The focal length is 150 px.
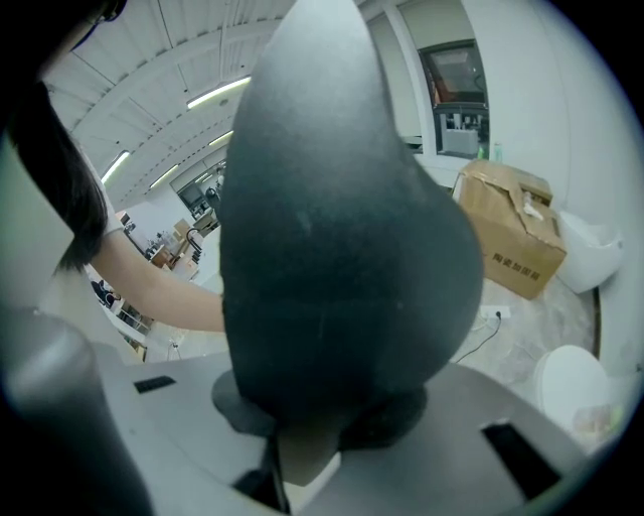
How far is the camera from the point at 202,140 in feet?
10.370

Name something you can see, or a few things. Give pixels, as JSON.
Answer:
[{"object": "black nozzle", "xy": [342, 252]}]

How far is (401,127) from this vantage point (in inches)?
62.48

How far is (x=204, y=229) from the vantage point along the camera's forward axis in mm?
2743

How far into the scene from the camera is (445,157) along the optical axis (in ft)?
4.705

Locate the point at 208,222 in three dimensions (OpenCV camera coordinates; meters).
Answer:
(-2.514, -0.831, 2.823)

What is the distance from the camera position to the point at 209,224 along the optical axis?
2.814 meters

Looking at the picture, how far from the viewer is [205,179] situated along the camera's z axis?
13.058 feet

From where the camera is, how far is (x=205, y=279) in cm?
101.1

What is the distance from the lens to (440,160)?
1.464 m
